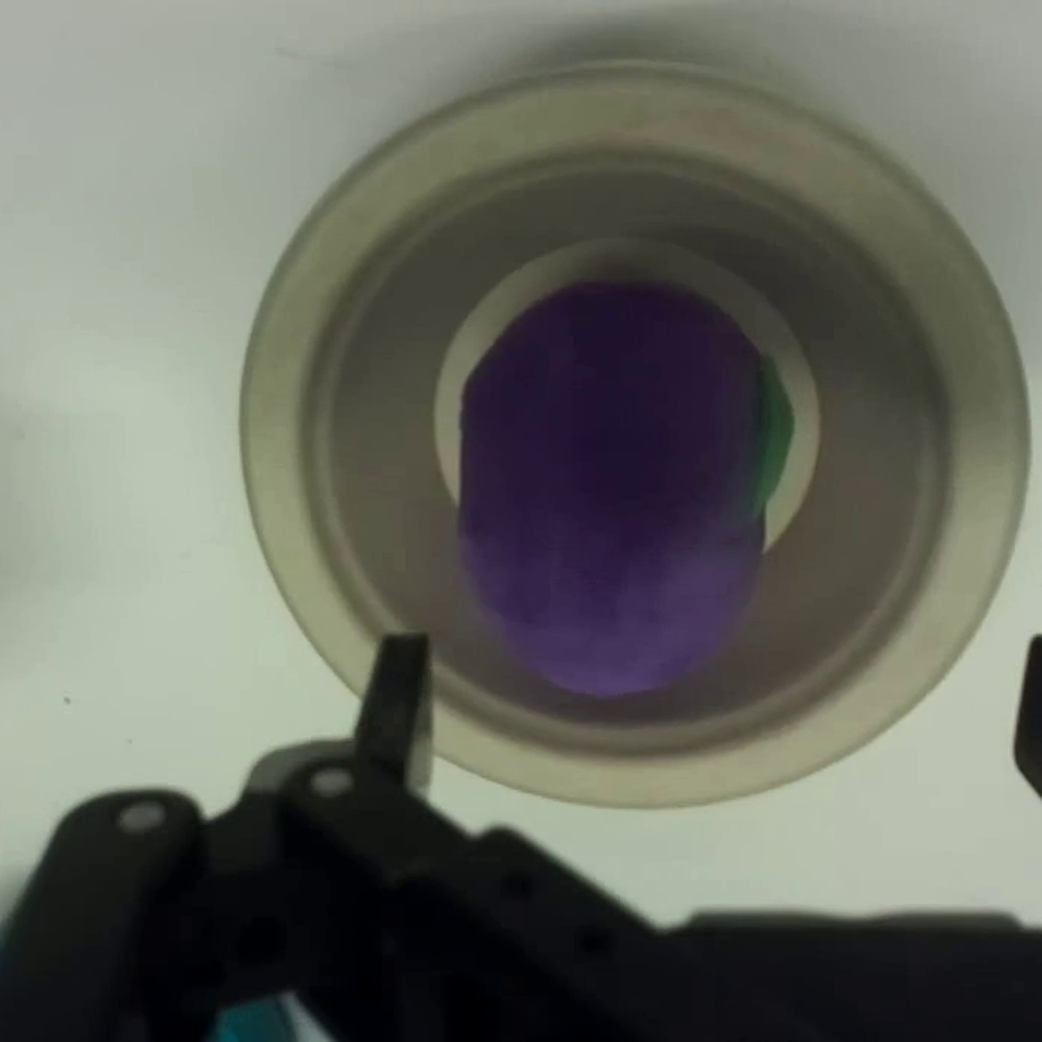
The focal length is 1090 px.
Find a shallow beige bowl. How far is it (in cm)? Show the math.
Position in the image: (623, 158)
Edge pixels: (271, 286), (993, 590)
Size in the image = sqrt((993 - 271)**2 + (590 - 286)**2) = 783 px
Physical size ~ 16.6 cm
Distance from the camera = focal length * physical size / size in the image = 1090 * 16.6 / 783 = 23.1 cm
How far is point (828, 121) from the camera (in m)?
0.206
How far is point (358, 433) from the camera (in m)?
0.250
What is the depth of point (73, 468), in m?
0.286
